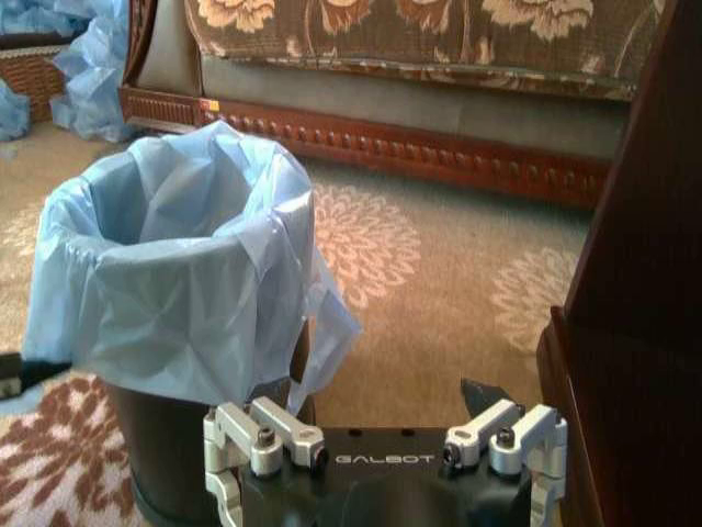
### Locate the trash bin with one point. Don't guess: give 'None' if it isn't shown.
x=165, y=449

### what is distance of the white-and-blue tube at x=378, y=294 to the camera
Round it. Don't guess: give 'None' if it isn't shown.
None

